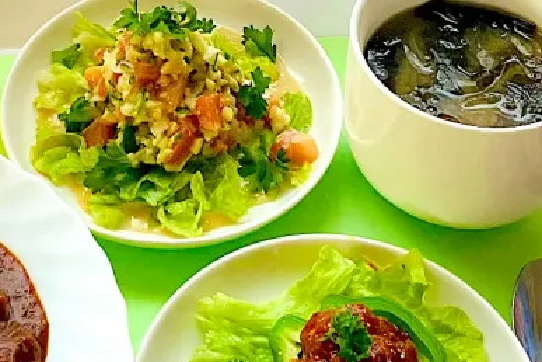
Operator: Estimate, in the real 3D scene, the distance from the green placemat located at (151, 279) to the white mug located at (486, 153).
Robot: approximately 13.9 cm
